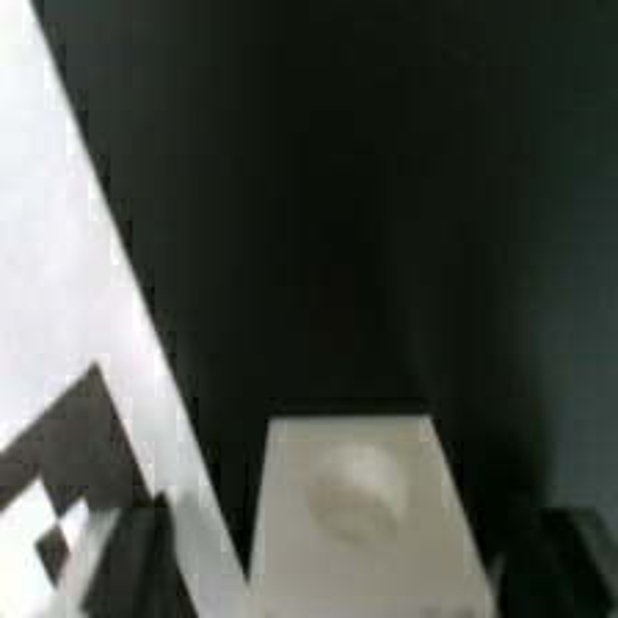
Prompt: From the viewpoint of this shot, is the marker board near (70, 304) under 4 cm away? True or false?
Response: false

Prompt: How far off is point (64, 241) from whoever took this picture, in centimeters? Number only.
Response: 8

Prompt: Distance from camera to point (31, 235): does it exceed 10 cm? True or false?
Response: false

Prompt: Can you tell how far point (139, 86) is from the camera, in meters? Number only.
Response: 0.07

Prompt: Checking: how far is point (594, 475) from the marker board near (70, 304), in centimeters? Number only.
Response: 10

